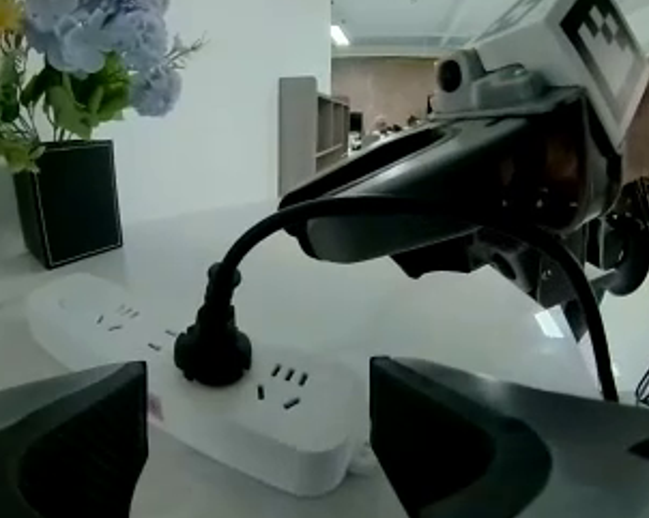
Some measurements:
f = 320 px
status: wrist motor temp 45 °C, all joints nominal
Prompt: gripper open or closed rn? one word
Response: Open

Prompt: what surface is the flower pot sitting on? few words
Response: a smooth white tabletop

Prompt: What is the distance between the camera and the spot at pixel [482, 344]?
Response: 24.4cm

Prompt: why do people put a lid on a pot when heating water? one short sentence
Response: A lid traps heat so the water boils faster.

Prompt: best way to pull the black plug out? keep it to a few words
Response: grip the plug body, not the cord

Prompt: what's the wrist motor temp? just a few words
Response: 45 °C

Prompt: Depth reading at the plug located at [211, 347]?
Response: 13.0cm

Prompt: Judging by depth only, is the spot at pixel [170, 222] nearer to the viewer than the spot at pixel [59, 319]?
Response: nope

